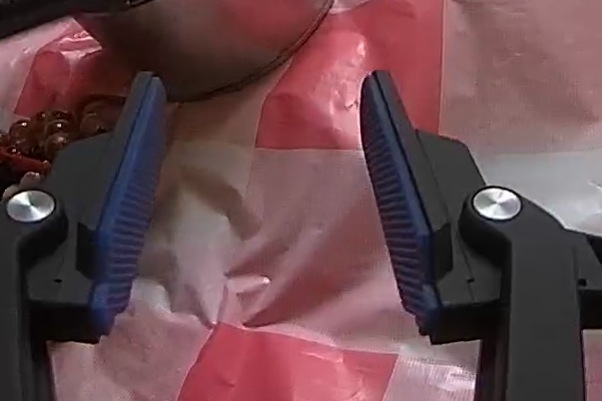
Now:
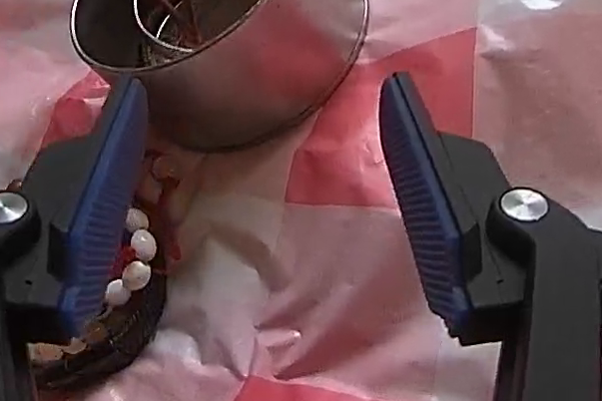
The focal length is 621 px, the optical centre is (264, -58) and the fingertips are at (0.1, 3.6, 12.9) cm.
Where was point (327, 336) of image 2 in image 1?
[295, 282]
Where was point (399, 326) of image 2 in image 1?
[368, 273]
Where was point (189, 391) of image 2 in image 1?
[158, 339]
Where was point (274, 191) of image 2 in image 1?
[245, 136]
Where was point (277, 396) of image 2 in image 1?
[245, 344]
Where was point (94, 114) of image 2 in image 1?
[73, 69]
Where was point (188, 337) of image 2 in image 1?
[158, 285]
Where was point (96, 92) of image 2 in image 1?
[76, 45]
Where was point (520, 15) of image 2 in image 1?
out of view
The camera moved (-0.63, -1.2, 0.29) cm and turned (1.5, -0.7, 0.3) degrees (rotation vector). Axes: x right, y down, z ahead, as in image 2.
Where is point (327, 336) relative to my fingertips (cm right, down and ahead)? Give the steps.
Match in image 1: (295, 282)
Lens distortion: too large to triangulate
Depth by eye: about 14.1 cm
Right of the camera: about 1.7 cm
Down from the camera: about 10.6 cm
From the fingertips = (right, down, depth) - fingertips = (1.7, 10.6, 14.1) - (0.1, 3.6, 12.9) = (1.6, 7.0, 1.2) cm
Is that point where the fingertips would close? no
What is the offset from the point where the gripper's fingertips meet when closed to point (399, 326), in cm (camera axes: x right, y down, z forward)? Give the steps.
Match in image 1: (368, 273)
Lens distortion: too large to triangulate
Depth by eye: about 13.5 cm
Right of the camera: about 3.5 cm
Down from the camera: about 9.9 cm
From the fingertips = (right, down, depth) - fingertips = (3.5, 9.9, 13.5) - (0.1, 3.6, 12.9) = (3.4, 6.3, 0.6) cm
Is that point where the fingertips would close? no
